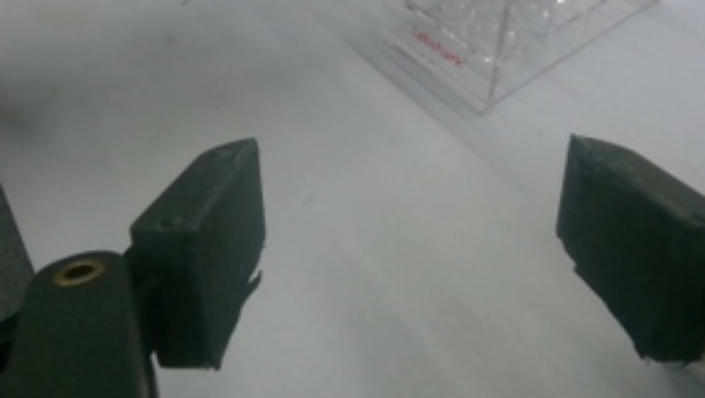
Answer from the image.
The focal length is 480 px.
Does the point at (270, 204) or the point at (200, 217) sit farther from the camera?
the point at (270, 204)
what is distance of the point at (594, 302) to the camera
17.2 cm
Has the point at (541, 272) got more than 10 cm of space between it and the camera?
yep
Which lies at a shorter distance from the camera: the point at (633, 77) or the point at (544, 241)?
the point at (544, 241)
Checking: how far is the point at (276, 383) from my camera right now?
16.6 cm
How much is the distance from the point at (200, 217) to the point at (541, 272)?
14.5 cm
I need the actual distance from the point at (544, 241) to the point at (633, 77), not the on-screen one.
11.7 cm
